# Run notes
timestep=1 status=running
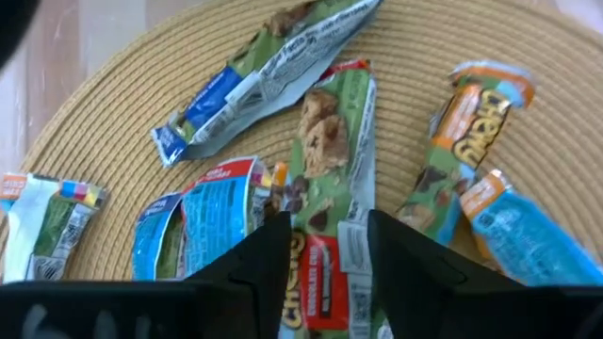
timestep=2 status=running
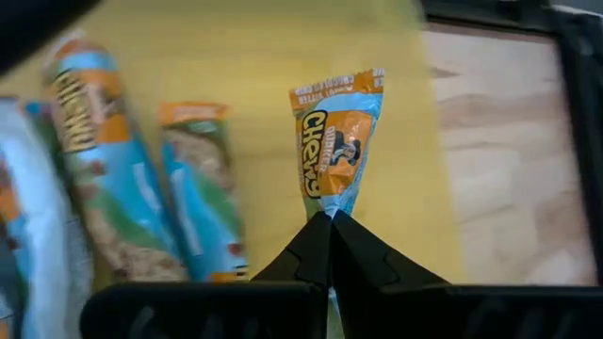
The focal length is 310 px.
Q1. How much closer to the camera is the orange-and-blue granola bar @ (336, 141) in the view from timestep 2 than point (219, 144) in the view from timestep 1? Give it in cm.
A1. 3.6 cm

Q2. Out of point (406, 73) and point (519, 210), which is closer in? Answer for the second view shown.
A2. point (406, 73)

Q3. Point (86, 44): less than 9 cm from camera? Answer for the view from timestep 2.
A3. no

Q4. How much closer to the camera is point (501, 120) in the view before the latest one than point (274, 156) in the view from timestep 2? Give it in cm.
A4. 6.8 cm

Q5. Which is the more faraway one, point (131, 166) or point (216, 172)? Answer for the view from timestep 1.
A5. point (131, 166)

